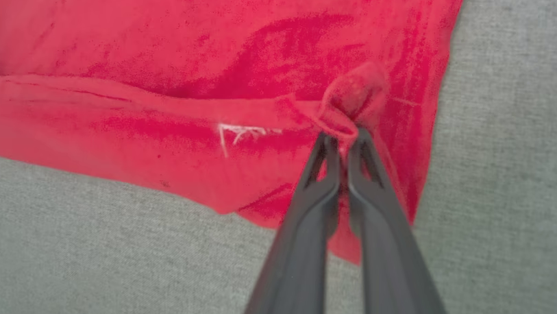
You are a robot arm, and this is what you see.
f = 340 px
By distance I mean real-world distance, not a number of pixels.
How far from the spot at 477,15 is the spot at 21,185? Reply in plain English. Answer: Straight line: 10.7 inches.
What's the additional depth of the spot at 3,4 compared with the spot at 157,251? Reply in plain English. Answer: Estimated 2.1 inches.
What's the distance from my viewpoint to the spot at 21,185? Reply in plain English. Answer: About 9.1 inches.
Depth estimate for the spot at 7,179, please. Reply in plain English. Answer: The camera is 9.3 inches from the spot at 7,179.
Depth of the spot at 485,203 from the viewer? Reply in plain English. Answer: It's 5.0 inches away.
